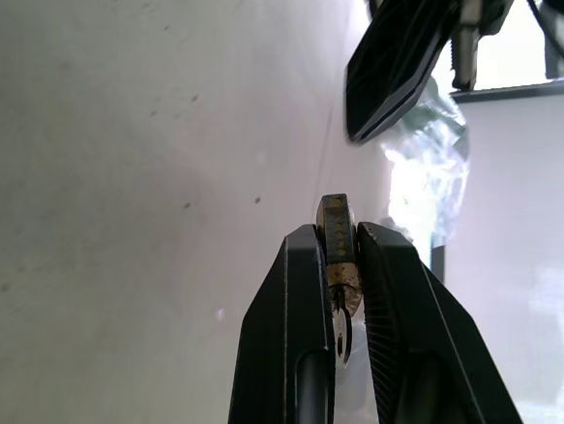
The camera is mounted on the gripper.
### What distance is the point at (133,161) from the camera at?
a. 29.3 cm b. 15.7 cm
b

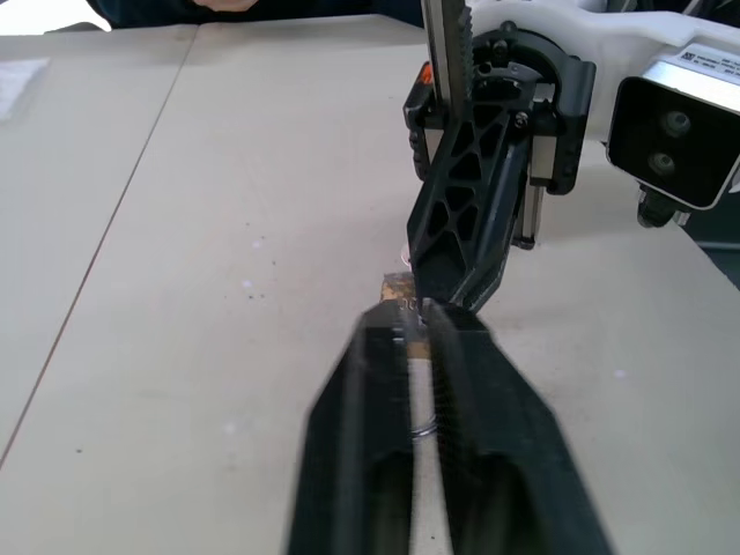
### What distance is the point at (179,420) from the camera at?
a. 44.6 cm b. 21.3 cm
b

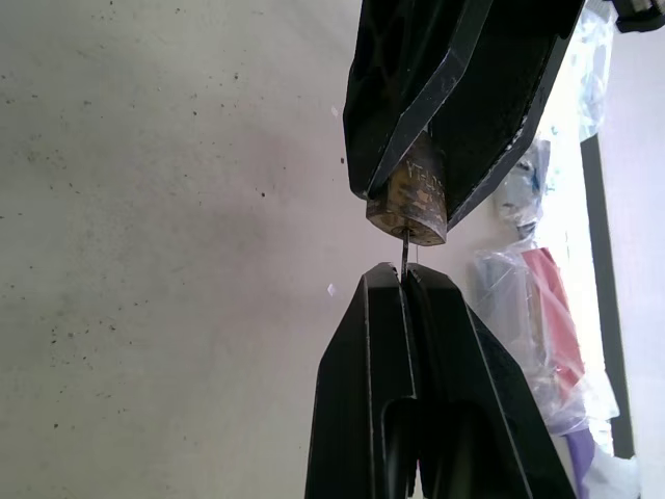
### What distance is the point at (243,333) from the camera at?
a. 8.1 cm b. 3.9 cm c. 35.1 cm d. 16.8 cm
d

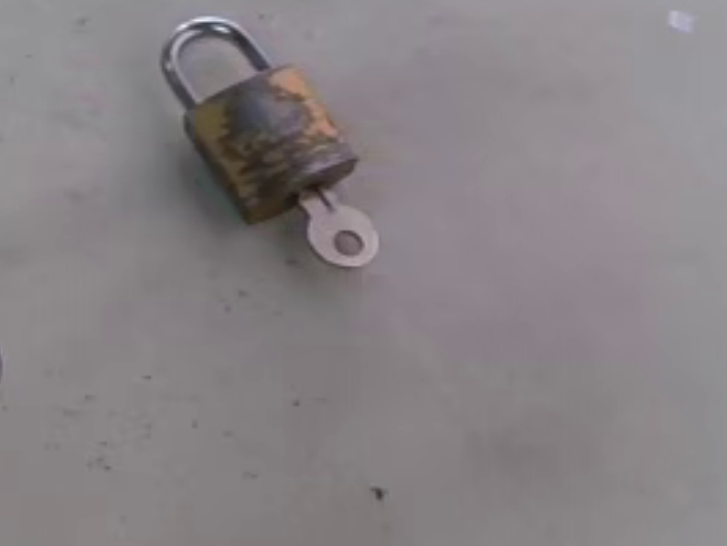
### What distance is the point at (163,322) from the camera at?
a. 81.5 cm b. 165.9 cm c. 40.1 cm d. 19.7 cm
d

